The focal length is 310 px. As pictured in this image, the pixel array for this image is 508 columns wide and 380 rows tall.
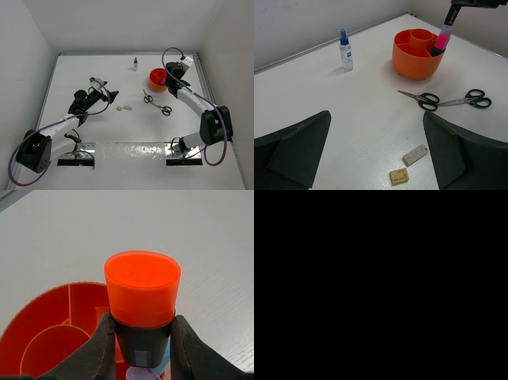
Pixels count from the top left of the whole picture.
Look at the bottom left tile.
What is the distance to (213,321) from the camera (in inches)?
13.07

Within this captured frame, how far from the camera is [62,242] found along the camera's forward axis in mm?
414

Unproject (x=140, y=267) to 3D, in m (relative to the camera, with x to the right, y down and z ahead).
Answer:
(0.005, -0.007, 0.124)

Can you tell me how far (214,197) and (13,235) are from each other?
27.3 centimetres

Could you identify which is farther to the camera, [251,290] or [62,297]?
[251,290]

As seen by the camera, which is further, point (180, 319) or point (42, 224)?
point (42, 224)

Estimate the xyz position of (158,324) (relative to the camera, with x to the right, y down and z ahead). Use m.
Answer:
(0.013, 0.016, 0.127)

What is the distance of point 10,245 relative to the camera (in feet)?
1.422

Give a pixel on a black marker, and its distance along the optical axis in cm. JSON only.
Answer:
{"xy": [142, 290], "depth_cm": 11.5}

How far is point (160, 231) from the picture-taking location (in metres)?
0.385

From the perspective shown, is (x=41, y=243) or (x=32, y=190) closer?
(x=41, y=243)

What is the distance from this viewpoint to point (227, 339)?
32.2 centimetres

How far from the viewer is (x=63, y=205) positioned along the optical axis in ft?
1.428

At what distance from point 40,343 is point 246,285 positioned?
0.222 m

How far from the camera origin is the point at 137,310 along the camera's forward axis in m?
0.121

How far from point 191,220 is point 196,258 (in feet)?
0.168

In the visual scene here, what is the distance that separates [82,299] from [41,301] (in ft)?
0.119

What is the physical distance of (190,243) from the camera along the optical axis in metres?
0.369
